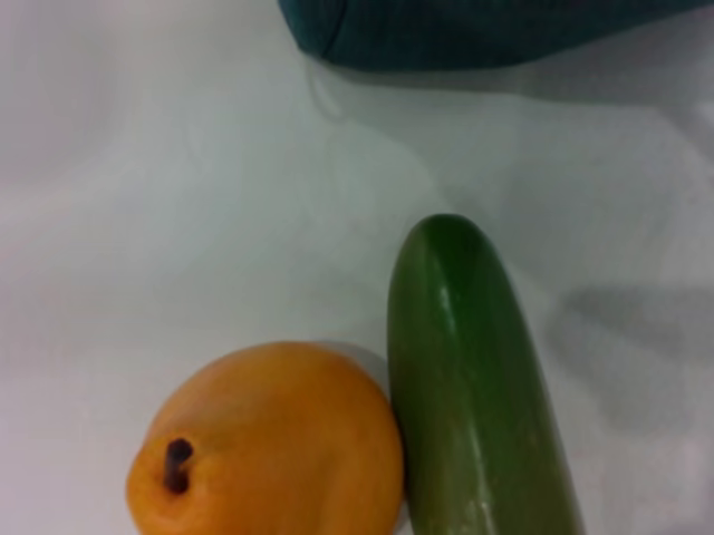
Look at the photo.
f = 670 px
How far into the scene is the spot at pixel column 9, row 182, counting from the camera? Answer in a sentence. Seen from the camera, the spot at pixel column 9, row 182 lies at a depth of 24 cm.
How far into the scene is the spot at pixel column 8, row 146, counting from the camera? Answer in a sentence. Seen from the camera, the spot at pixel column 8, row 146 lies at a depth of 25 cm.
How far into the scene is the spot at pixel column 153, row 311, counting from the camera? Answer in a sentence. Seen from the camera, the spot at pixel column 153, row 311 lies at a depth of 23 cm.
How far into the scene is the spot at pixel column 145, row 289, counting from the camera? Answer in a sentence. Seen from the camera, the spot at pixel column 145, row 289 lies at a depth of 24 cm.
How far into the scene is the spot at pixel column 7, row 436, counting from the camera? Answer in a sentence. Seen from the camera, the spot at pixel column 7, row 436 lies at a depth of 23 cm.
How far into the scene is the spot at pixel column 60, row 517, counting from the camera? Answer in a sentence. Seen from the camera, the spot at pixel column 60, row 517 lies at a depth of 22 cm.
